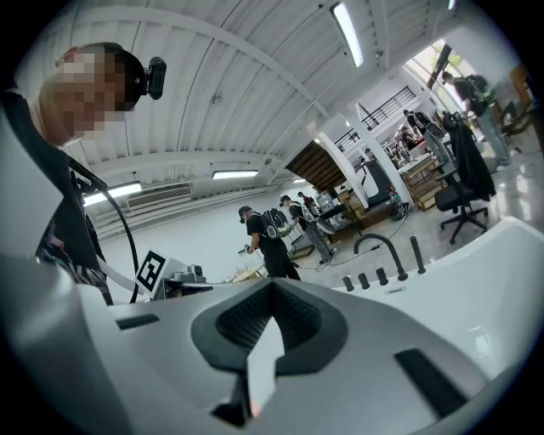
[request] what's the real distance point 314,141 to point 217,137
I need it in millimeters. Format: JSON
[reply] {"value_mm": 2638}
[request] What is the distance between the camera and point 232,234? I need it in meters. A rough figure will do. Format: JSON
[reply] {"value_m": 3.37}
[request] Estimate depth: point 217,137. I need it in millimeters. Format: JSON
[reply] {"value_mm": 1808}
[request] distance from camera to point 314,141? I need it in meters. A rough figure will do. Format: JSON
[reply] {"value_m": 3.21}
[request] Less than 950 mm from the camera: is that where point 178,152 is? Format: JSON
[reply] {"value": false}
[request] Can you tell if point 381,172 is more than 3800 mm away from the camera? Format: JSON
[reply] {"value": false}
